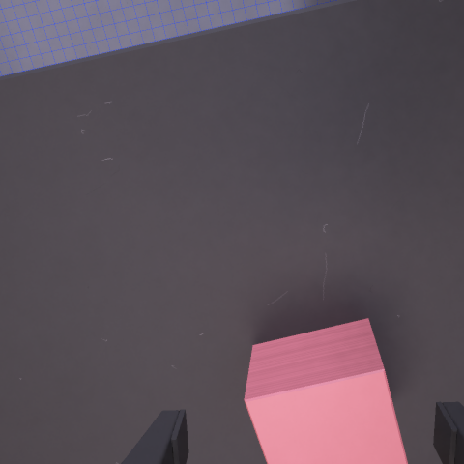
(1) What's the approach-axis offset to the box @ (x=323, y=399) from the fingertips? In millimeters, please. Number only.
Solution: 59
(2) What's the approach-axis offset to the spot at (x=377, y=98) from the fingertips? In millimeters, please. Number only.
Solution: 99
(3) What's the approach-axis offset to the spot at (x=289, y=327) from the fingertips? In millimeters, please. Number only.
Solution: 109
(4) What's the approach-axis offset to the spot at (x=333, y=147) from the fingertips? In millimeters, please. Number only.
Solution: 101
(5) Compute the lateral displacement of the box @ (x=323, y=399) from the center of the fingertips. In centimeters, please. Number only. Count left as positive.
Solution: -1.1
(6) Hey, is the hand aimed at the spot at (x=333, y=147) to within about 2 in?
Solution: No
